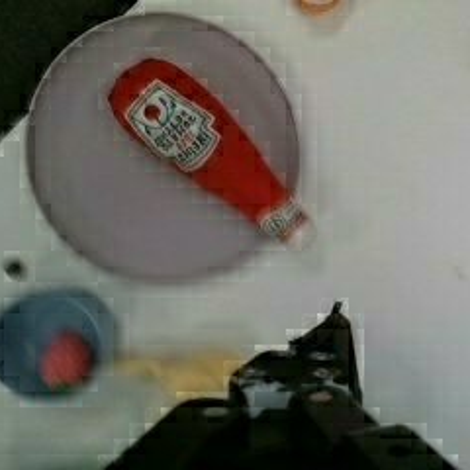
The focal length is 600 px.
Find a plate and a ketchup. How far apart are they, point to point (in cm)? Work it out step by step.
Plate: at (91, 214), depth: about 56.2 cm
Ketchup: at (214, 147), depth: about 53.3 cm
Gap across the image: about 13.3 cm
Depth gap = 56.2 - 53.3 = 2.9 cm
Straight-line distance = sqrt(gap across the image^2 + depth gap^2) = sqrt(13.3^2 + 2.9^2) = 13.6 cm
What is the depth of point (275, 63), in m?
0.579
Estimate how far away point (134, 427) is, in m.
0.568
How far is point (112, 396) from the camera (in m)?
0.568
